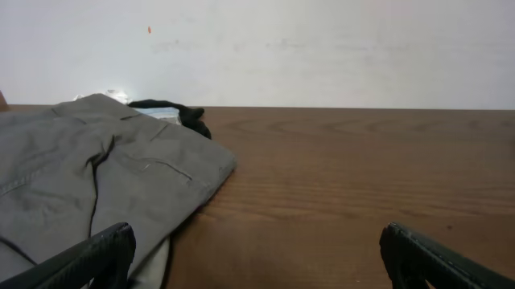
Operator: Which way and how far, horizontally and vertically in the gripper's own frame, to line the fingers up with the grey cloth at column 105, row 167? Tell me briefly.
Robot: Go 0.204 meters to the left and 0.105 meters down.
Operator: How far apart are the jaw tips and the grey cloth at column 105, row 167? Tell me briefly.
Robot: My estimate: 0.319 meters.
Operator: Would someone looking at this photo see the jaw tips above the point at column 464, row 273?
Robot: Yes.
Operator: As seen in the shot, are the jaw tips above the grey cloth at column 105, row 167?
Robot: No.
